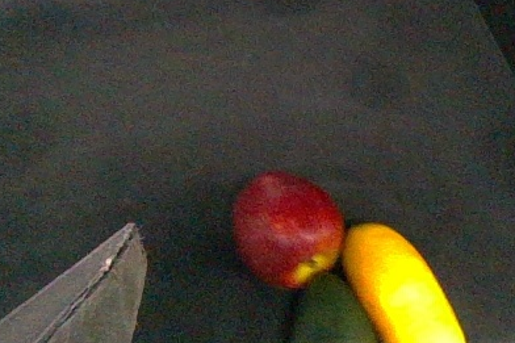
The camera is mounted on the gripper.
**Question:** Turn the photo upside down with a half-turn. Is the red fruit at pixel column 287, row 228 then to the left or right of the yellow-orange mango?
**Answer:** right

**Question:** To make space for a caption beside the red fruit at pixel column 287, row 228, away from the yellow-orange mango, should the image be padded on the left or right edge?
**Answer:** left

